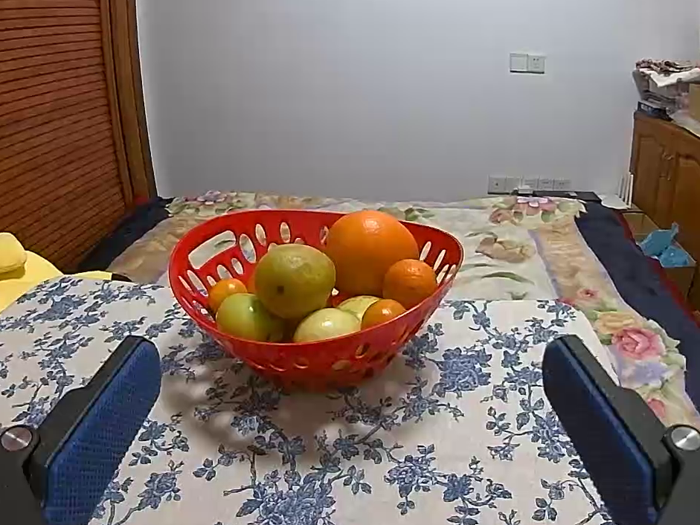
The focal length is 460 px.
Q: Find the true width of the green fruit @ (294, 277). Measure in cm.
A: 5.7 cm
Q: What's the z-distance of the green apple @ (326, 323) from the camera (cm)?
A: 31.8 cm
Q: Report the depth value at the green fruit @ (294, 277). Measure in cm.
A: 31.9 cm
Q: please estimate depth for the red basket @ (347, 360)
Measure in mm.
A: 296 mm
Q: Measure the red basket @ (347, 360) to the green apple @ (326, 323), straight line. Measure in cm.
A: 3.3 cm
